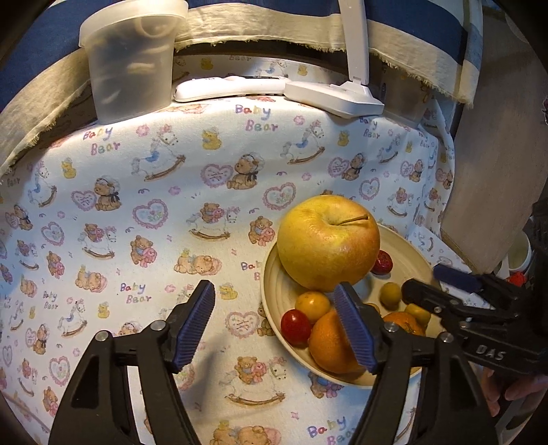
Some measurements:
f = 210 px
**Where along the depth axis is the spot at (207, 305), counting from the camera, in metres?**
about 0.100 metres

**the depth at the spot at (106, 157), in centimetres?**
about 12.2 centimetres

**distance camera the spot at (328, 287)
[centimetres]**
about 15.8 centimetres

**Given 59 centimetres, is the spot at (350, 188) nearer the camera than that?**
yes

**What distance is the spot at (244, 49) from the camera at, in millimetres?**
about 198 millimetres

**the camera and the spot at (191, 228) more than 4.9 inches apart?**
yes

